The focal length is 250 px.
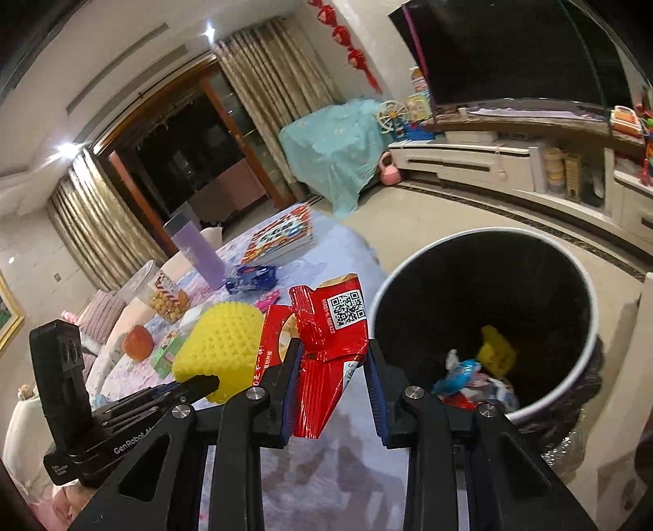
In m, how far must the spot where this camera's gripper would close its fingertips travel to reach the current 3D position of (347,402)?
0.091

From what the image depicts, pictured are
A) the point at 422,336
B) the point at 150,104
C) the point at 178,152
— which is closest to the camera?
the point at 422,336

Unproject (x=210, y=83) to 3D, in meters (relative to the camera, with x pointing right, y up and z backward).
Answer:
(-1.369, 2.222, -1.916)

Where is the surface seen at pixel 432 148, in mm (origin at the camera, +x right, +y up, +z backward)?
(606, 792, -1274)

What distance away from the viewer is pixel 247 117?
2.281 metres

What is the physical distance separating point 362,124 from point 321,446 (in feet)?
6.634

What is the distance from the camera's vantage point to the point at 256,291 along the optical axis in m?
0.442

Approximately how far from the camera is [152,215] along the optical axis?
2269 millimetres

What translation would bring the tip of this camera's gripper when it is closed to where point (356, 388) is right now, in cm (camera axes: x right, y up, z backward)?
(2.0, -5.5, -7.0)

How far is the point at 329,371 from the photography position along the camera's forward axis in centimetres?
10.2

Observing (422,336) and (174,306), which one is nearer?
(422,336)

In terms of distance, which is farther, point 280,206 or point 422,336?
point 280,206

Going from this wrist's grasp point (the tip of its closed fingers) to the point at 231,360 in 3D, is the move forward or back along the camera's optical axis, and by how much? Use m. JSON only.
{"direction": "forward", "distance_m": 0.023}

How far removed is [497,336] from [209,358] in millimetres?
319

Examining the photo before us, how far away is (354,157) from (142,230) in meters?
2.351

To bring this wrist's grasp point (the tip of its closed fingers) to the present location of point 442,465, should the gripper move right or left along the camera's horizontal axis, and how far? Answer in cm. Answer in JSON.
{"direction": "right", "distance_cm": 2.7}

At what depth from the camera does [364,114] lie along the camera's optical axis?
5.335 feet

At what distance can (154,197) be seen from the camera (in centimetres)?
274.8

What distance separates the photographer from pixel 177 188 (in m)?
2.957

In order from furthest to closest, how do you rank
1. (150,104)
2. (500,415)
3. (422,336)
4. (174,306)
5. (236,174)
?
(236,174) > (150,104) > (174,306) > (422,336) > (500,415)

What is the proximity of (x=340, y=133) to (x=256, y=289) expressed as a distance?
1812mm

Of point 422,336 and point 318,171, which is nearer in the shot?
point 422,336

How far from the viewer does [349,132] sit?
1.732m

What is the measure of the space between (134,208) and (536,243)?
3297 mm

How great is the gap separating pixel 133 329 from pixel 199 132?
3.316 meters

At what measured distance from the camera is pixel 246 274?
1.350 ft

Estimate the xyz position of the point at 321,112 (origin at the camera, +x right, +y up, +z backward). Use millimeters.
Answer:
(-104, 1646, -2063)
